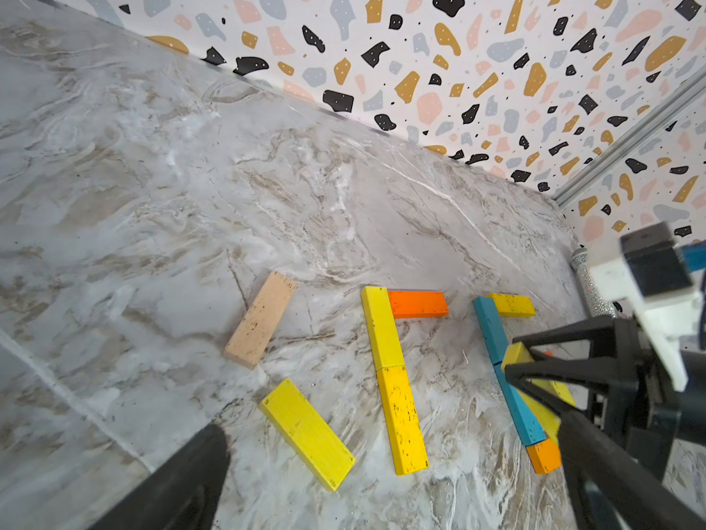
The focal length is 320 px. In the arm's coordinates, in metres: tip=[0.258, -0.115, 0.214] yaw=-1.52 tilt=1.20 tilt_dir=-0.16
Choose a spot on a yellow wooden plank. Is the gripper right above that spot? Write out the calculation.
Yellow wooden plank: at (406, 438)
Where the gripper would land: (246, 495)
Gap right in the picture: about 0.132 m
Gap up in the picture: about 0.044 m
Picture right, in the arm's axes = (cos(yaw), sin(yaw)) = (cos(-1.52), sin(-1.52)) = (0.051, -0.999)
Picture up, in the arm's axes = (-sin(yaw), cos(yaw)) = (0.999, 0.051)
Move = gap right * picture right + gap up * picture up = 0.132 * (0.051, -0.999) + 0.044 * (0.999, 0.051) = (0.051, -0.130) m
Goal = tip + move = (0.258, -0.115) + (0.051, -0.130) = (0.309, -0.245) m
Distance to move = sqrt(0.051^2 + (-0.130)^2) = 0.140 m
Lined up (within 0.02 m)? 0.140 >= 0.02, so no
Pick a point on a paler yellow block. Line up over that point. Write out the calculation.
Paler yellow block: at (327, 457)
Where the gripper would land: (246, 495)
Gap right in the picture: about 0.056 m
Gap up in the picture: about 0.025 m
Picture right, in the arm's axes = (cos(yaw), sin(yaw)) = (cos(-1.52), sin(-1.52)) = (0.051, -0.999)
Picture up, in the arm's axes = (-sin(yaw), cos(yaw)) = (0.999, 0.051)
Move = gap right * picture right + gap up * picture up = 0.056 * (0.051, -0.999) + 0.025 * (0.999, 0.051) = (0.028, -0.055) m
Goal = tip + move = (0.258, -0.115) + (0.028, -0.055) = (0.286, -0.170) m
Distance to move = sqrt(0.028^2 + (-0.055)^2) = 0.062 m
Lined up before the move (within 0.02 m)? 0.062 >= 0.02, so no
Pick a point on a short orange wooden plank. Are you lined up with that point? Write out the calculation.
Short orange wooden plank: at (413, 303)
Where the gripper would land: (246, 495)
Gap right in the picture: about 0.148 m
Gap up in the picture: about 0.184 m
Picture right, in the arm's axes = (cos(yaw), sin(yaw)) = (cos(-1.52), sin(-1.52)) = (0.051, -0.999)
Picture up, in the arm's axes = (-sin(yaw), cos(yaw)) = (0.999, 0.051)
Move = gap right * picture right + gap up * picture up = 0.148 * (0.051, -0.999) + 0.184 * (0.999, 0.051) = (0.191, -0.138) m
Goal = tip + move = (0.258, -0.115) + (0.191, -0.138) = (0.449, -0.253) m
Distance to move = sqrt(0.191^2 + (-0.138)^2) = 0.236 m
Lined up (within 0.02 m)? 0.236 >= 0.02, so no
